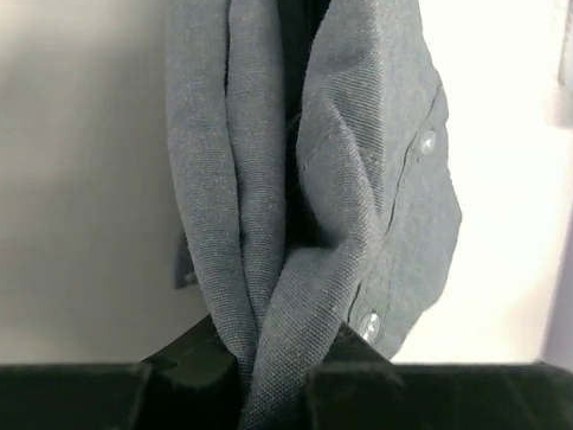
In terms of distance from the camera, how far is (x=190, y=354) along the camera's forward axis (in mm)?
81

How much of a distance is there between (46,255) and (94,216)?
2.0cm

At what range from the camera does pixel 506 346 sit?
0.552 m

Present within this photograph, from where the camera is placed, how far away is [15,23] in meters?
0.137

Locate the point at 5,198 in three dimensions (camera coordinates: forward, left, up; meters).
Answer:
(0.145, 0.086, 0.005)

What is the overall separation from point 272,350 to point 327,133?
4.8cm

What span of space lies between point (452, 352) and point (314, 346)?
1.307 feet

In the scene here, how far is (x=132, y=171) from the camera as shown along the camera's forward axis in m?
0.171

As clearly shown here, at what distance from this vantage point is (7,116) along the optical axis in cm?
14.1

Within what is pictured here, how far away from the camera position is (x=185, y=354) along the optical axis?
3.21 inches

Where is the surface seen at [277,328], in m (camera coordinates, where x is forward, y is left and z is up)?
(0.085, 0.002, -0.021)

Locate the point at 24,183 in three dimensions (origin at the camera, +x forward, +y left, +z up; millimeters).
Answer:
(147, 82, 10)

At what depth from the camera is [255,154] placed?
10.6cm

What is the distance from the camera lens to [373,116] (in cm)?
10.1

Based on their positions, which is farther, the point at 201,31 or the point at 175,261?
the point at 175,261

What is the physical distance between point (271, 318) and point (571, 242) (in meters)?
0.725

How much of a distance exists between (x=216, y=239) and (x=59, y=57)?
0.092 meters

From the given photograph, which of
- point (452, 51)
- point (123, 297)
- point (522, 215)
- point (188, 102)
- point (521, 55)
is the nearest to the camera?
point (188, 102)

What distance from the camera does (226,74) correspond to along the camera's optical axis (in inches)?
4.26

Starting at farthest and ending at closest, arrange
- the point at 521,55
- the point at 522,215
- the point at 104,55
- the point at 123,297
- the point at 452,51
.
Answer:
the point at 522,215, the point at 521,55, the point at 452,51, the point at 123,297, the point at 104,55

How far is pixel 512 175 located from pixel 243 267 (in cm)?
41.7

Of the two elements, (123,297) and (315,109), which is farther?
(123,297)
